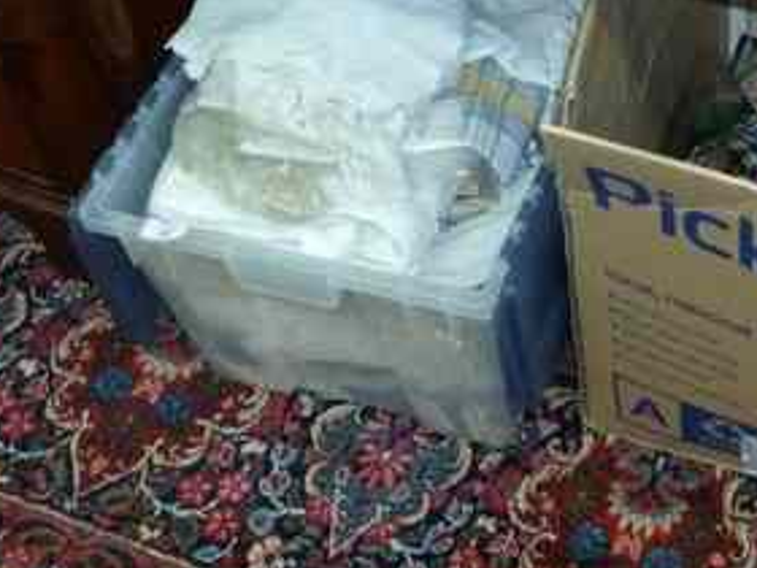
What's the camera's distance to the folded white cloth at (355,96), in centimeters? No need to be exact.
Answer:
approx. 165 centimeters
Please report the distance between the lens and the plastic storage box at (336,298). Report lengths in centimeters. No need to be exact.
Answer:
approx. 170 centimeters
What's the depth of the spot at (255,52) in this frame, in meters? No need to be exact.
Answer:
approx. 1.66 meters
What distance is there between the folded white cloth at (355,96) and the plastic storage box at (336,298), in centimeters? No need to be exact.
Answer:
approx. 16 centimeters
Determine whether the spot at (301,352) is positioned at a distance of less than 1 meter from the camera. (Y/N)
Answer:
N
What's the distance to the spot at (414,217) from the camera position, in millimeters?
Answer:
approx. 1654 millimeters
